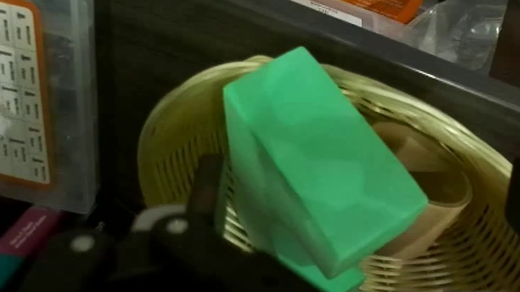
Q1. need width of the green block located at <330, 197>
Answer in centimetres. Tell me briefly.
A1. About 7.7cm.

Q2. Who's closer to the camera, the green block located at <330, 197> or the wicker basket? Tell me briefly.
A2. The green block.

